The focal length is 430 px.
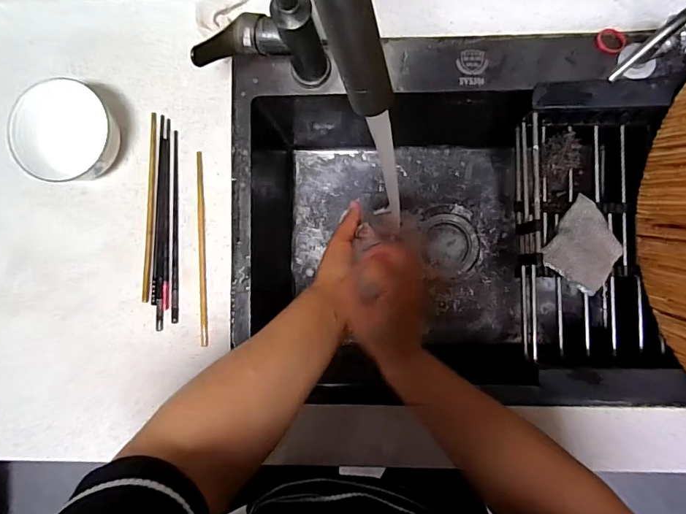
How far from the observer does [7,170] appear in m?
0.555

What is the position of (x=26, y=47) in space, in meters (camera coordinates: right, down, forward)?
(-0.408, -0.271, 0.565)

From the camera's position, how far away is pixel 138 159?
1.780ft

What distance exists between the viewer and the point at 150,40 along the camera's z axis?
553mm

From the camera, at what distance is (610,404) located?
498 millimetres

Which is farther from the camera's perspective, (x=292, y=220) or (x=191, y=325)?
(x=292, y=220)

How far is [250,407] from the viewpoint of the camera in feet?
1.127

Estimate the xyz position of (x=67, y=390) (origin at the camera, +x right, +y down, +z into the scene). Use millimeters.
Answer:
(-337, 164, 536)

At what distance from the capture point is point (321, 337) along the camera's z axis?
0.401 metres

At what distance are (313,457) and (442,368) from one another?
22.0 centimetres

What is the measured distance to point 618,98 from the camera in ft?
1.680

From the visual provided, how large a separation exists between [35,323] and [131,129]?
27.3 centimetres

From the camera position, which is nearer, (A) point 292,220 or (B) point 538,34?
(B) point 538,34

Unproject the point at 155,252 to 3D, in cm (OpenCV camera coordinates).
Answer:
(-23.0, -0.5, 53.2)

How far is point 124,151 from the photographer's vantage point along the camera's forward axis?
545 millimetres

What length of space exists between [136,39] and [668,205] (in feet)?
2.293

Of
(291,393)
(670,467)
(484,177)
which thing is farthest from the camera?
(484,177)

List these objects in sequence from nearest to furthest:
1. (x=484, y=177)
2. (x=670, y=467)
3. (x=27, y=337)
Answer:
(x=670, y=467) < (x=27, y=337) < (x=484, y=177)

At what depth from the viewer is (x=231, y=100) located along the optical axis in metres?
0.542

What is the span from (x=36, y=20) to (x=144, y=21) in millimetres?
141

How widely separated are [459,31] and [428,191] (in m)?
0.271

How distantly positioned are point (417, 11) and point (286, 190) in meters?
0.337

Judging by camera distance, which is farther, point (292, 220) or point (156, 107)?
point (292, 220)
